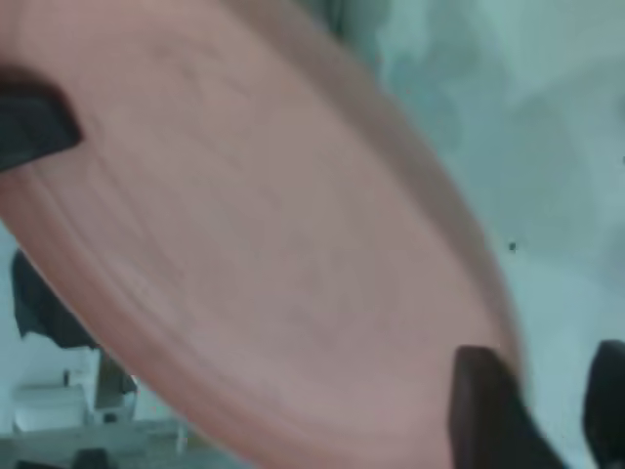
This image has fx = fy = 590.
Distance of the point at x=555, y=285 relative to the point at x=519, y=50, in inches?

About 4.0 inches.

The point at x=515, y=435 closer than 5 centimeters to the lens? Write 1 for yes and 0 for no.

0

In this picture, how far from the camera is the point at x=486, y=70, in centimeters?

About 27.2 centimeters.

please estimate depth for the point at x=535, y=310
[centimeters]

About 24.7 centimeters.

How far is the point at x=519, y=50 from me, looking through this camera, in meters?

About 0.256 meters.

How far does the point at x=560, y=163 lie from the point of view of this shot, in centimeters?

About 23.8 centimeters.

